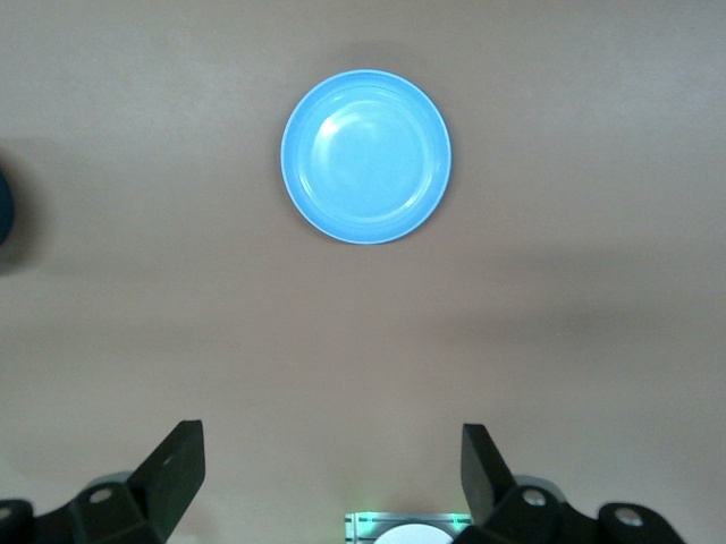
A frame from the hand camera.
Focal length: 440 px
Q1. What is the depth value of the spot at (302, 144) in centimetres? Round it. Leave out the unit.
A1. 52

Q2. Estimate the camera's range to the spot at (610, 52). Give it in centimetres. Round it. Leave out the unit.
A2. 49

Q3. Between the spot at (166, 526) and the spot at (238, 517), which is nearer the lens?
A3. spot at (166, 526)

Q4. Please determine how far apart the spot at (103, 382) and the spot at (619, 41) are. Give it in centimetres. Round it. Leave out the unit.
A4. 79

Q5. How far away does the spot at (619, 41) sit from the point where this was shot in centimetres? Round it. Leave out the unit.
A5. 49

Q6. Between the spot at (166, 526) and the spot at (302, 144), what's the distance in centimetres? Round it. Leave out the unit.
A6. 46

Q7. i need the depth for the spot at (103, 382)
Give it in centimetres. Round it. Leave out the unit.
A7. 62

